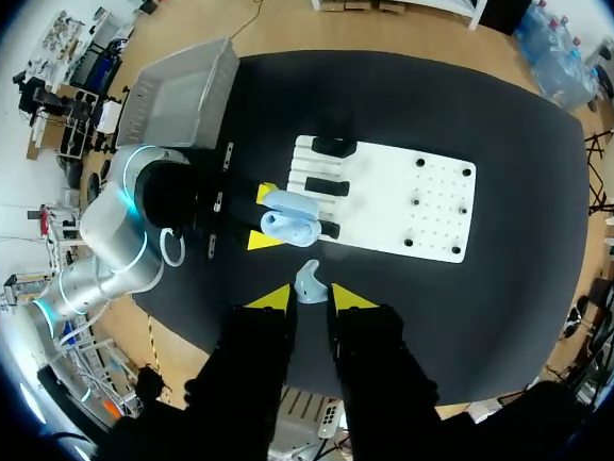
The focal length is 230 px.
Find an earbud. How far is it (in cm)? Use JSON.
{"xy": [310, 282], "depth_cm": 10.2}
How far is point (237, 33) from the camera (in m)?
1.31
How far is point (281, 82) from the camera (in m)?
0.38
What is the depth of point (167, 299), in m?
0.42
